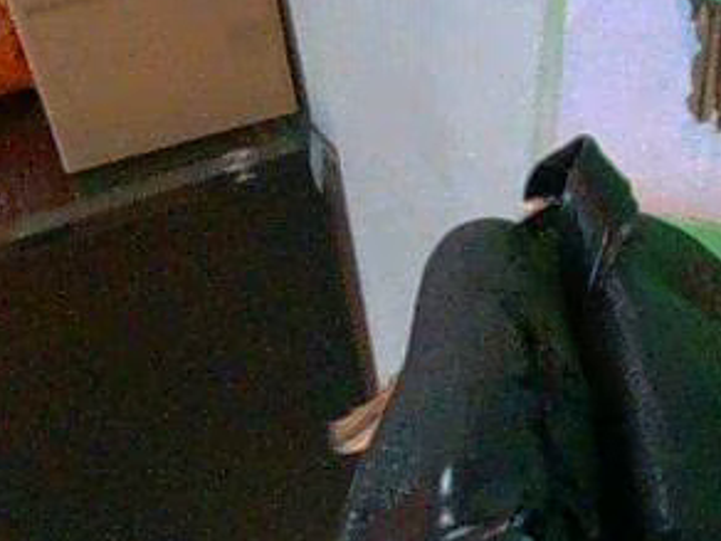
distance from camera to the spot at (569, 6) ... 242 mm
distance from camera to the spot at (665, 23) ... 231 mm
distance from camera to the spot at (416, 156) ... 521 mm
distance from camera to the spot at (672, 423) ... 65 mm
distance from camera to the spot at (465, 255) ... 83 mm
